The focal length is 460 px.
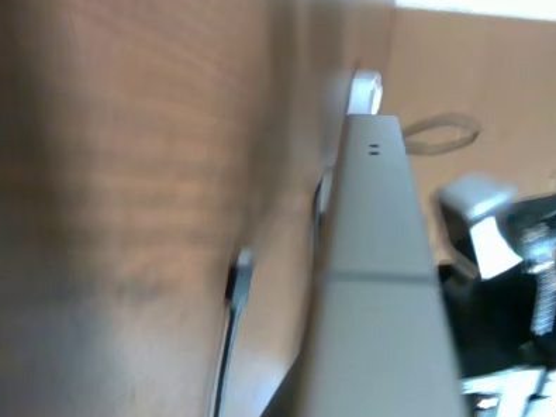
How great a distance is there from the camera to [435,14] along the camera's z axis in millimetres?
873

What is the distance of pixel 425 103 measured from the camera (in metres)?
0.90

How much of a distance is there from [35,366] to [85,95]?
0.07 metres

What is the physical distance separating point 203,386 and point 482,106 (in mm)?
815

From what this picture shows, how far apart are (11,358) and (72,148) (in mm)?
53

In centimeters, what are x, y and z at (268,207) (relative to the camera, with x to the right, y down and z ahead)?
(-0.5, 0.0, 29.8)

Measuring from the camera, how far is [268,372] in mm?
376

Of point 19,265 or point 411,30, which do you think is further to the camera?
point 411,30

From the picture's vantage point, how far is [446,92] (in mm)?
881

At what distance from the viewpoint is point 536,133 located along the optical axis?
2.722 feet

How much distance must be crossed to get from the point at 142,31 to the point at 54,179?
0.05 m

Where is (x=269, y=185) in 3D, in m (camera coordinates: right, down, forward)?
(-0.004, -0.015, 0.293)

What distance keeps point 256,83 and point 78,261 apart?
0.14 metres

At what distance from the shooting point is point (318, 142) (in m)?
0.41

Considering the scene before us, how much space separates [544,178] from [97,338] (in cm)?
89.9

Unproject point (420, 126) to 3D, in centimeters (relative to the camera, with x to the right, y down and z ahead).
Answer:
(29.1, -16.8, 90.7)

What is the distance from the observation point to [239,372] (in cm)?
30.2

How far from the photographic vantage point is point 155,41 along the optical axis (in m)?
0.15

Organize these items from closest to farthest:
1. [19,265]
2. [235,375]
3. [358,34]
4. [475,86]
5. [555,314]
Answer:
[19,265]
[555,314]
[235,375]
[358,34]
[475,86]

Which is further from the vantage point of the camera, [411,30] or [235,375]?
[411,30]

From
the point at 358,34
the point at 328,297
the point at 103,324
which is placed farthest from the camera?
the point at 358,34

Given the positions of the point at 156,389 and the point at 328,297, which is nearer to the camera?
the point at 328,297

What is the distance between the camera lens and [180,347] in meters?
0.21
